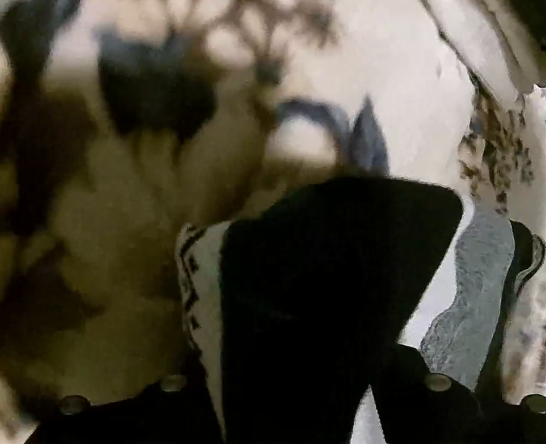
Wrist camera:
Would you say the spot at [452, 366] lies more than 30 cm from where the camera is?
nope
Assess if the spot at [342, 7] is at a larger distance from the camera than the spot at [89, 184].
yep
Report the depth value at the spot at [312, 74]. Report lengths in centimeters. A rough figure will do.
16 cm
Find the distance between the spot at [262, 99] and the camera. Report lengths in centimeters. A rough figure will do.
15 cm
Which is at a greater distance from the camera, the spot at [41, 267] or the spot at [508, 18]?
the spot at [508, 18]
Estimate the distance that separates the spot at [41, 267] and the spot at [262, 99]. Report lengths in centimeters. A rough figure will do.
11 cm
